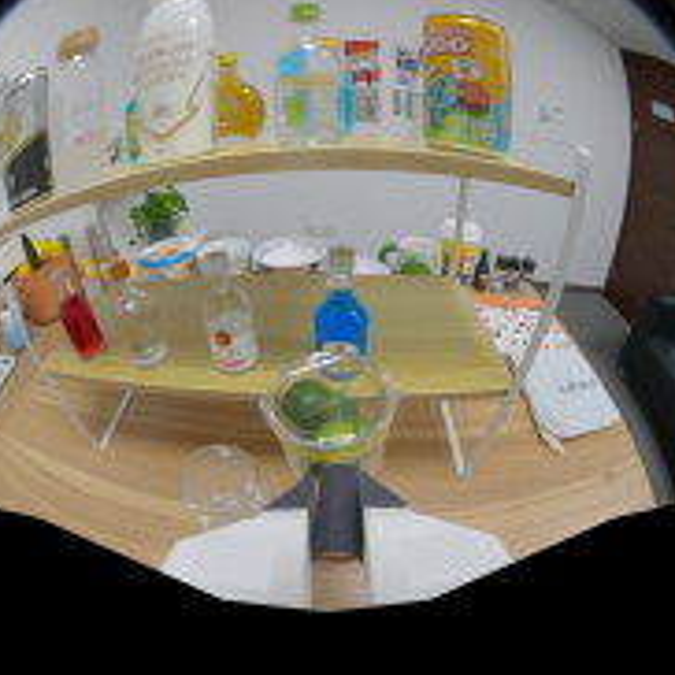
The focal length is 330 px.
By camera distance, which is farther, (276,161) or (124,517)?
(124,517)

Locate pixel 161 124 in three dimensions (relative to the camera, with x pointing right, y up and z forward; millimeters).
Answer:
(-99, 120, 132)

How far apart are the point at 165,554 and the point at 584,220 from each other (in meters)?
2.874

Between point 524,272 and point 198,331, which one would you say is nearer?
point 198,331

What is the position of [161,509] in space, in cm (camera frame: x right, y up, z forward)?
(-19.9, -20.3, 29.3)

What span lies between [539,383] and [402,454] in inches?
9.73

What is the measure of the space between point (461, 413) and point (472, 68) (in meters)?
0.403

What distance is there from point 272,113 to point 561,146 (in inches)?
77.23

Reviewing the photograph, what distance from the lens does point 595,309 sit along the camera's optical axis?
1.978 m

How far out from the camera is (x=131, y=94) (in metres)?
1.052

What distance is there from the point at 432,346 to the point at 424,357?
0.018 m

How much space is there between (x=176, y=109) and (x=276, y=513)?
20.0 centimetres

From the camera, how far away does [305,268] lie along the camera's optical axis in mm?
596

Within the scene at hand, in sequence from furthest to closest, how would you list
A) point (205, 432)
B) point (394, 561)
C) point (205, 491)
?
point (205, 432), point (205, 491), point (394, 561)

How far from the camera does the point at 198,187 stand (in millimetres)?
1797

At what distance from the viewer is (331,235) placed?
202.3cm

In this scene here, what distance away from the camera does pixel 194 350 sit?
27.8cm

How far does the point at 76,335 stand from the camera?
0.786 feet

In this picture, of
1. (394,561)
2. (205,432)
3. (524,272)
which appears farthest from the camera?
(524,272)

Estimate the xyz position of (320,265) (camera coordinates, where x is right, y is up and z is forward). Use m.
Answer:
(-0.032, 0.141, 0.623)

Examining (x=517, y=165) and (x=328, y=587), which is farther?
(x=328, y=587)

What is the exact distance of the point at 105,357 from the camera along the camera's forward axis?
264mm

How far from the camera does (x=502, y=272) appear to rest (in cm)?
65.0
